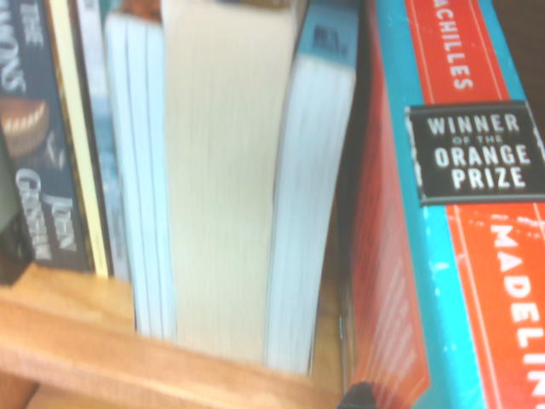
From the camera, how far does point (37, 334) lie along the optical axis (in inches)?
7.30

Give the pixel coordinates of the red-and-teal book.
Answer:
(444, 256)
